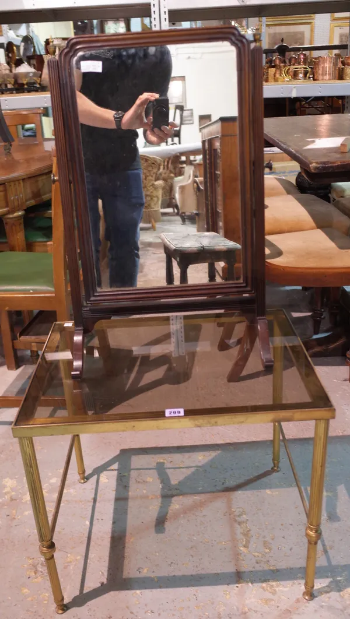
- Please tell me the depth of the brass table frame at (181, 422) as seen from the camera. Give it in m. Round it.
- 1.5 metres
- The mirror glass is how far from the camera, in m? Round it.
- 1.6 metres
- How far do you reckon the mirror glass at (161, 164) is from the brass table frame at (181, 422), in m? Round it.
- 0.5 metres
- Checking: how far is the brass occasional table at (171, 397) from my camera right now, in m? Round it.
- 1.5 metres
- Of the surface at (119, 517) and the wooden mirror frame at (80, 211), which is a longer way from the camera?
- the surface at (119, 517)
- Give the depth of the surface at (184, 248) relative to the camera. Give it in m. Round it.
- 1.7 metres
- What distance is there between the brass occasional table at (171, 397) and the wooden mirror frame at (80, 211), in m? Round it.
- 0.4 metres
